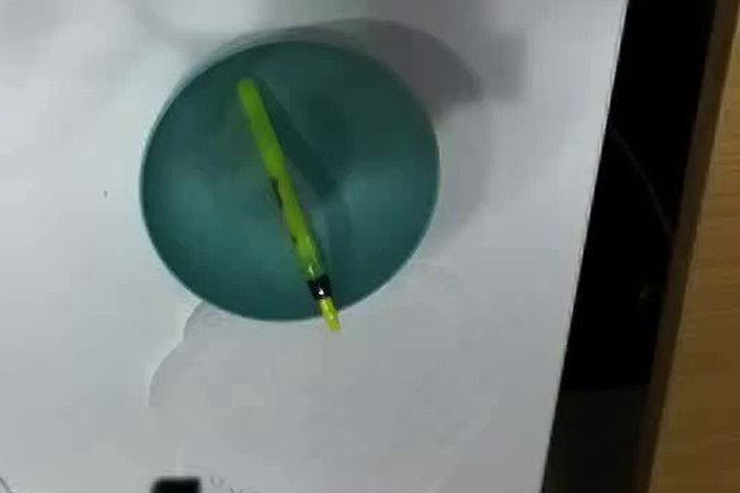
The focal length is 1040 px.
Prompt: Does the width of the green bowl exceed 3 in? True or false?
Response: true

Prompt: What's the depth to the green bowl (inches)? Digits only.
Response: 25.6

